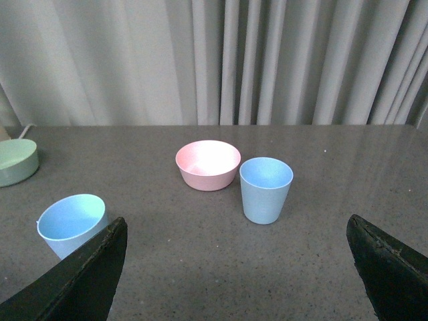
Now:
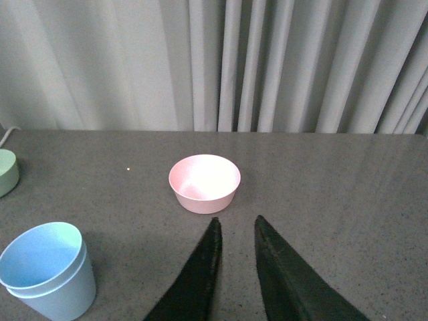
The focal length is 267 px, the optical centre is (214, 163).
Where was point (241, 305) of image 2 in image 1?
[242, 262]
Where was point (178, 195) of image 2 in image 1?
[184, 174]
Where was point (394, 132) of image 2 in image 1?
[385, 122]
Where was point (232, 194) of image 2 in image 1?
[233, 173]
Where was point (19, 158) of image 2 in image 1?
[37, 148]
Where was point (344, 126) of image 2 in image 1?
[338, 118]
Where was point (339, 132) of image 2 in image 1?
[333, 123]
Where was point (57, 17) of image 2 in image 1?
[74, 21]
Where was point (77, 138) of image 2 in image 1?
[89, 132]
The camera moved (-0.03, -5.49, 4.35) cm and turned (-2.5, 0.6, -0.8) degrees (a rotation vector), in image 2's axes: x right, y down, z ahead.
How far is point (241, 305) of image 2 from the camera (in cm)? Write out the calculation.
Same point in image 1: (242, 262)
Lens distortion: small
Corrected for the turn = (242, 262) rotated by (2.5, -0.6, 0.8) degrees = (237, 249)
Parallax in y = 249 - 305 = -56 px
Pixels from centre = 249 - 163 = 86 px
Depth = (focal length * move down - pixels from centre * move ahead) / parallax = (267 * (-5.49) - 86 * 4.35) / (-56) = (-1465.83 - 374.1) / (-56) = -1839.93 / (-56) = 32.9 cm
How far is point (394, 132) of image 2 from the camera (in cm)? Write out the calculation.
Same point in image 1: (385, 122)
Lens distortion: small
Corrected for the turn = (385, 122) rotated by (2.5, -0.6, 0.8) degrees = (383, 113)
Parallax in y = 113 - 132 = -19 px
Pixels from centre = 113 - 163 = -50 px
Depth = (focal length * move down - pixels from centre * move ahead) / parallax = (267 * (-5.49) - (-50) * 4.35) / (-19) = (-1465.83 - (-217.5)) / (-19) = -1248.33 / (-19) = 65.7 cm
